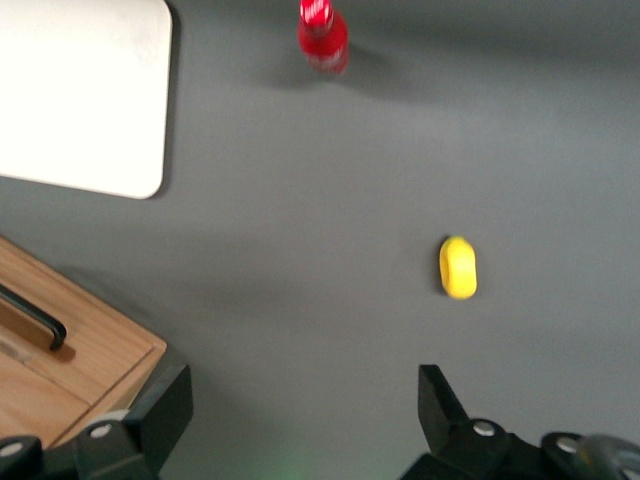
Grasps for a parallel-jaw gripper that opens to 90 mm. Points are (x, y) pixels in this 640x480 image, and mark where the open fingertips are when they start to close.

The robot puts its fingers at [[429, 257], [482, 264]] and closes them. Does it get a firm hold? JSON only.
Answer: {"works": true}

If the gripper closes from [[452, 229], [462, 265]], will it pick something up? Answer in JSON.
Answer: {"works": false, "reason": "finger_hits_object"}

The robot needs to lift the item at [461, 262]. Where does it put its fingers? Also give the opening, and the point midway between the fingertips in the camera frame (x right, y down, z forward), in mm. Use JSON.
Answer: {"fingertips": [[434, 267], [477, 265]], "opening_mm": 59, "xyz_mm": [182, 36, 535]}

